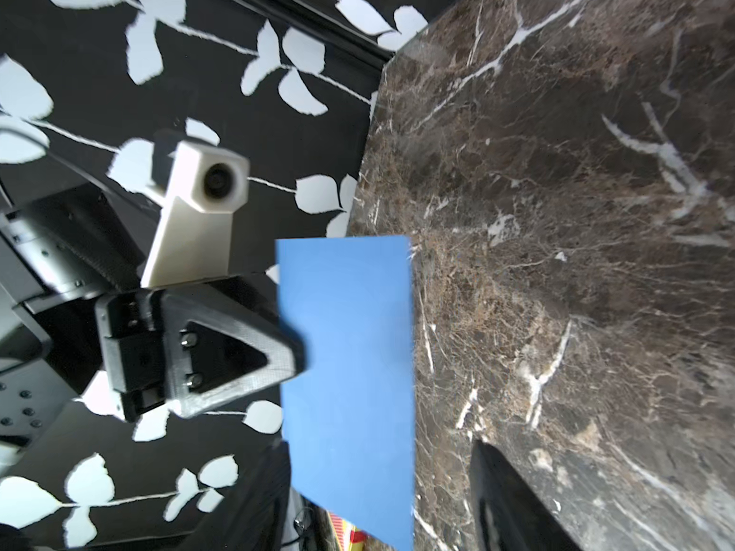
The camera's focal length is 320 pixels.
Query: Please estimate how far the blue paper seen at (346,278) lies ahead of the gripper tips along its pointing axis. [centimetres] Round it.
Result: 5 cm
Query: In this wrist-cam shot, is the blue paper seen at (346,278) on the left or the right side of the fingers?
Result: left
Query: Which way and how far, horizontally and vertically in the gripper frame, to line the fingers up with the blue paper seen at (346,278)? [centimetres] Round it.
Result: left by 1 cm, up by 3 cm
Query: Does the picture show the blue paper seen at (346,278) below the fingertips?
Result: no
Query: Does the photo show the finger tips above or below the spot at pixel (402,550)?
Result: above
